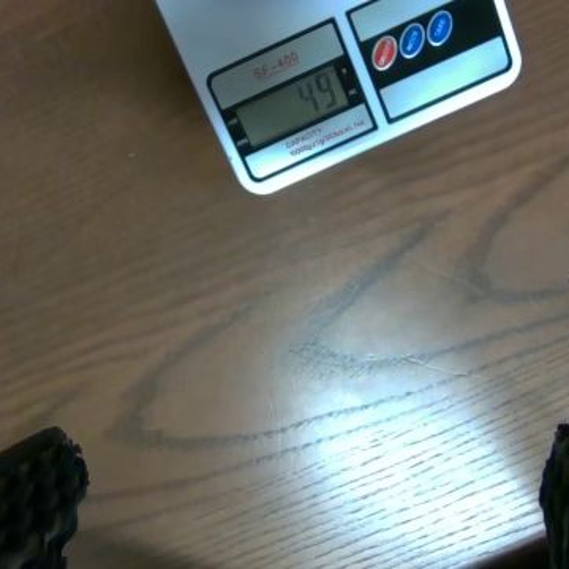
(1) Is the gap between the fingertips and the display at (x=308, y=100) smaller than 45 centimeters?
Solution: Yes
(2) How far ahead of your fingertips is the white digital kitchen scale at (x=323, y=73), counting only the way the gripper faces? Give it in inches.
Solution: 7.7
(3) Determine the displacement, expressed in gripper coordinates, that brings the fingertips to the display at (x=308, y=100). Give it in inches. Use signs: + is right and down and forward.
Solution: (-0.2, -1.7, 7.6)
